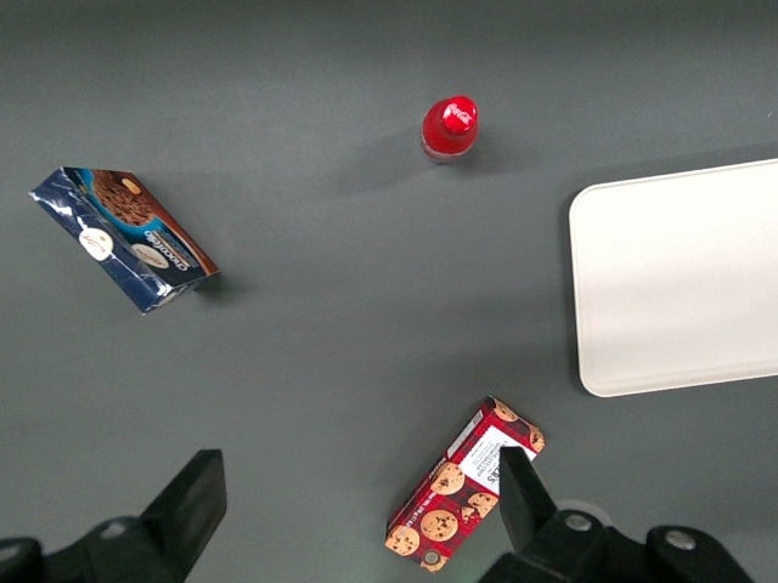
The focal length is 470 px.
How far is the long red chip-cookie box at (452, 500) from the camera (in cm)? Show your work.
Real size ≈ 22.7 cm
Edges: (407, 557), (520, 416)
Apparent size = sqrt((520 - 407)^2 + (557 - 416)^2) = 181 px
Depth = focal length * real size / apparent size = 470 * 22.7 / 181 = 58.9 cm
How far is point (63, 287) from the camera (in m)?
0.540
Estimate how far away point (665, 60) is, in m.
0.501
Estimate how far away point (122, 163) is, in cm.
52.2
